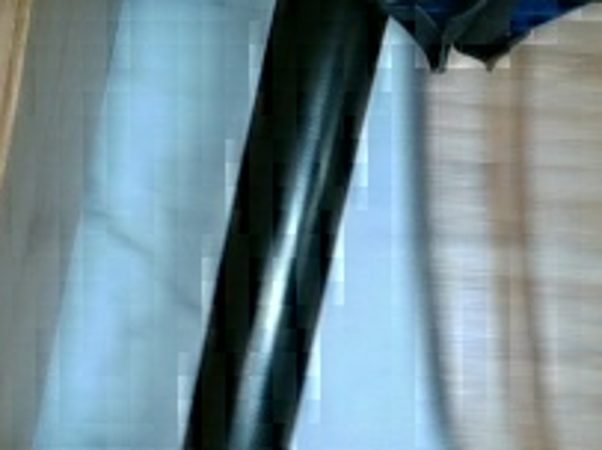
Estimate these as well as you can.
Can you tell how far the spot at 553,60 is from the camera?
Around 23.0 cm.
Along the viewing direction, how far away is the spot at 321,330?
24.7 cm from the camera.
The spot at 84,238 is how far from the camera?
24.2 cm, roughly.
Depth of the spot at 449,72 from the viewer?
The depth is 23.1 cm.
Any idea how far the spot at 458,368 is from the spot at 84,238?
Just about 10.4 cm.
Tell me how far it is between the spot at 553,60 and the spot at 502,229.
My estimate is 4.4 cm.
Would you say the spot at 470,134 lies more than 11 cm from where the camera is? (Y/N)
Y
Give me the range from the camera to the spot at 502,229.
It's about 23.4 cm away.
